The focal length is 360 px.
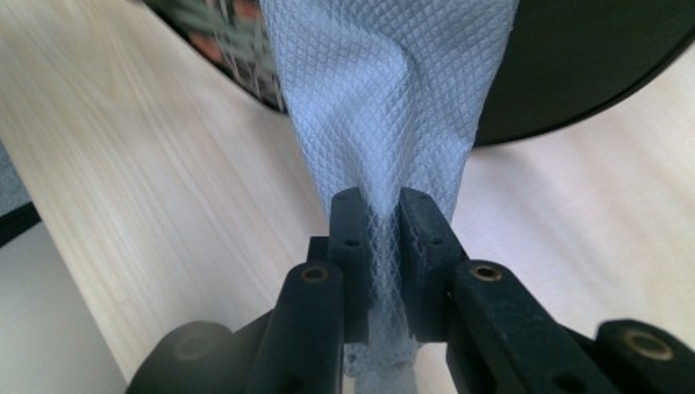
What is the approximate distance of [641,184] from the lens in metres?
0.182

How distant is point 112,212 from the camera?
0.660ft

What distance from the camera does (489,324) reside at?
0.189 feet

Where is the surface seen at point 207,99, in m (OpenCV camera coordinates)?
(-0.081, -0.057, 0.207)

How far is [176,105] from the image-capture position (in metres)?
0.208

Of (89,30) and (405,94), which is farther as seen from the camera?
(89,30)

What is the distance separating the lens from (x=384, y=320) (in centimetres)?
9.8

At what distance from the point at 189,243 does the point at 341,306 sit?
0.159m

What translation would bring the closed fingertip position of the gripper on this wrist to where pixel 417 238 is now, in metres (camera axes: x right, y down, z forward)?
(0.007, 0.003, -0.030)

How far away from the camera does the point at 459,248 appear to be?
7.8cm

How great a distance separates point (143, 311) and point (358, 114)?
0.168 meters

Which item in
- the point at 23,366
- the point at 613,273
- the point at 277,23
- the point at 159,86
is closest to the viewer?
the point at 277,23

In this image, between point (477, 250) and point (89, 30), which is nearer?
point (477, 250)

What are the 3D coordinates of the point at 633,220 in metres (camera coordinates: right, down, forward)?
(0.146, 0.012, 0.180)

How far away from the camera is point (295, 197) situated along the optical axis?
195mm

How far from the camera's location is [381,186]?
98mm

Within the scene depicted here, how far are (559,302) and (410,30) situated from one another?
0.155 meters

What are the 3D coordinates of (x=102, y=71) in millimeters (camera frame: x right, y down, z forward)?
(-149, -76, 215)

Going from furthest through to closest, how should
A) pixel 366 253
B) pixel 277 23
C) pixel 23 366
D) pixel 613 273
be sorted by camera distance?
pixel 23 366, pixel 613 273, pixel 277 23, pixel 366 253

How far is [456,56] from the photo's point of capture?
0.327ft

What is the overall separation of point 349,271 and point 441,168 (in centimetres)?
5.9

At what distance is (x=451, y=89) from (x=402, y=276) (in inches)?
2.25

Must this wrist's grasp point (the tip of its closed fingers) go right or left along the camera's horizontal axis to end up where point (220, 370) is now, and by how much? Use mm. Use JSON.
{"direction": "left", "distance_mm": 28}

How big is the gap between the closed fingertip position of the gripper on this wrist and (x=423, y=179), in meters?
0.022

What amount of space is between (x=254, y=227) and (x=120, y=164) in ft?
0.292

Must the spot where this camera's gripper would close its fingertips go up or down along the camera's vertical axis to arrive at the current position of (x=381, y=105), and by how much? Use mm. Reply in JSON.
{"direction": "up", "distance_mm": 31}

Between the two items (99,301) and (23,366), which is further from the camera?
(23,366)
